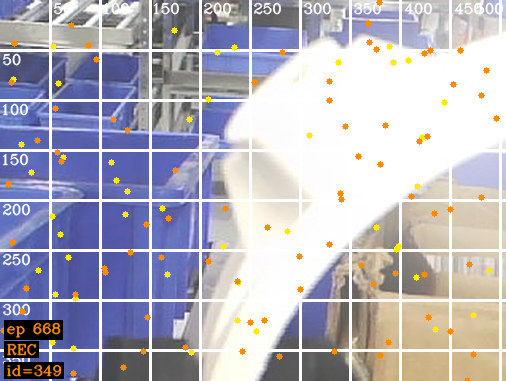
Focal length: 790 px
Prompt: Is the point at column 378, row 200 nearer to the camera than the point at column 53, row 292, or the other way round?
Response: point at column 378, row 200

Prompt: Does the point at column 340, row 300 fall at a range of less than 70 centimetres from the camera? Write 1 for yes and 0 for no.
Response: 1

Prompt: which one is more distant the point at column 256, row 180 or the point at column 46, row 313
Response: point at column 46, row 313

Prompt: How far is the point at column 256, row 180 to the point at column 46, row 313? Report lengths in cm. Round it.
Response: 48

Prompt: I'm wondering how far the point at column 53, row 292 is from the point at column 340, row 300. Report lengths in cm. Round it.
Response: 29

